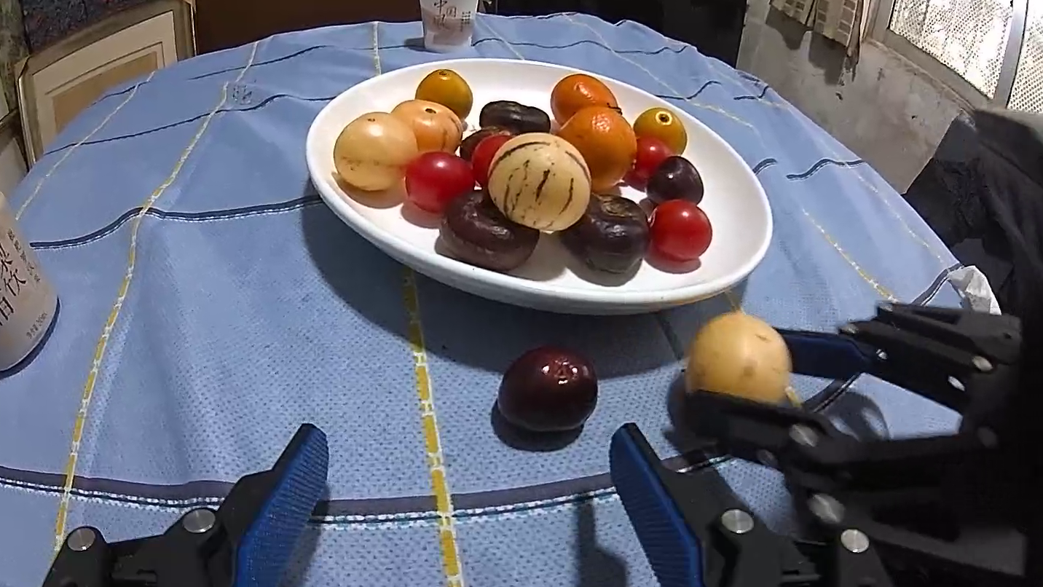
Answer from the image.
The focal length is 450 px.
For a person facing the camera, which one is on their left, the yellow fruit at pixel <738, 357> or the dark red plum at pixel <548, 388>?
the yellow fruit
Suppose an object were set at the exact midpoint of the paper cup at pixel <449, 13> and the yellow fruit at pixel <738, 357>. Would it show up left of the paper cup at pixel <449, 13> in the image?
no
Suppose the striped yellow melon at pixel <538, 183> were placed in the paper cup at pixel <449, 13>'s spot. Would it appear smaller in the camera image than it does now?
yes
